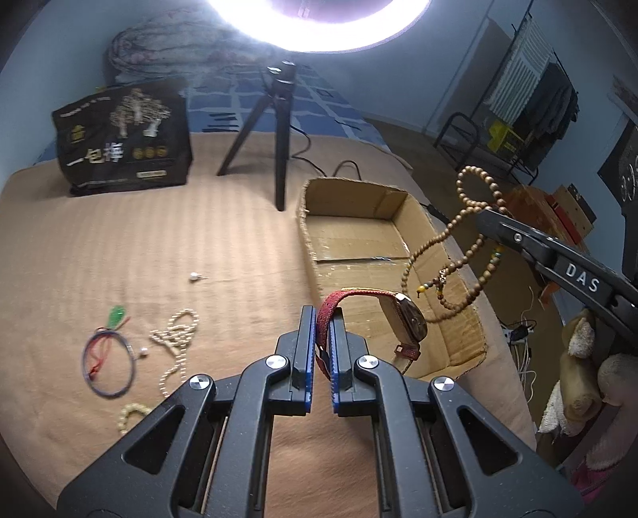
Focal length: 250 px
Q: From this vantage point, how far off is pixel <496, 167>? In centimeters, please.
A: 209.0 cm.
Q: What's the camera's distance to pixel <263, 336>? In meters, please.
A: 0.230 m.
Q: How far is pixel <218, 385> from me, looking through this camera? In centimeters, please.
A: 6.7 cm.
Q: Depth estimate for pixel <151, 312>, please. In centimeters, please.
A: 20.6 cm.
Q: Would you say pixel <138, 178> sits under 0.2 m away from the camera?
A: Nope.
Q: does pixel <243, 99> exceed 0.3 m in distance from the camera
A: Yep.
